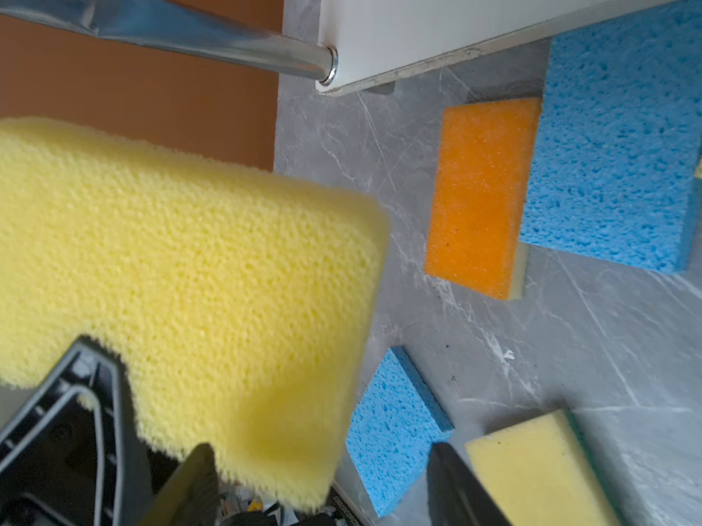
I want to know how far the orange sponge @ (480, 196) is from the camera. about 26.4cm
How far should the jaws open to grab the orange sponge @ (480, 196)? about 6.3cm
